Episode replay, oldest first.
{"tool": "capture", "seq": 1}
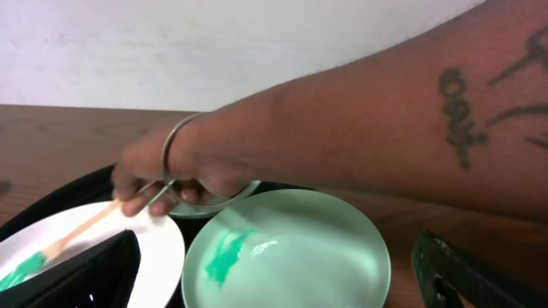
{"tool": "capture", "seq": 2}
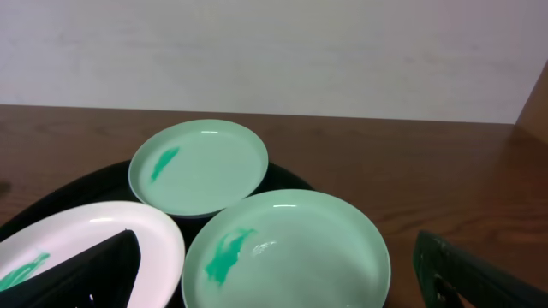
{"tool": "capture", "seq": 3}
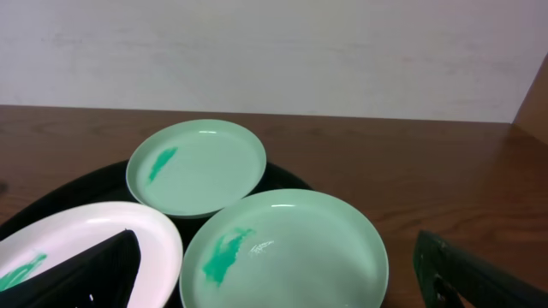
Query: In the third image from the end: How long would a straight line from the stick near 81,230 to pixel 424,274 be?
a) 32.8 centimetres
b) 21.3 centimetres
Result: a
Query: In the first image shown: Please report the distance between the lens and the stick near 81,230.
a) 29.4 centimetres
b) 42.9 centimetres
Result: a
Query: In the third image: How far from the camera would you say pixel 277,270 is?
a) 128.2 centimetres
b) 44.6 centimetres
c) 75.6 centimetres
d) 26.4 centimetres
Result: d
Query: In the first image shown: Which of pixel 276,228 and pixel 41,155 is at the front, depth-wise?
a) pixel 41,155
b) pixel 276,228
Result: b
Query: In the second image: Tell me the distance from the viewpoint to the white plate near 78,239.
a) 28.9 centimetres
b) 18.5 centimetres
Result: a
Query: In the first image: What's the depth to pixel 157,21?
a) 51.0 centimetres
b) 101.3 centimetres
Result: a
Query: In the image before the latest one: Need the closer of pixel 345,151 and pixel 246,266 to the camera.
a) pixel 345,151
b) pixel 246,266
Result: b
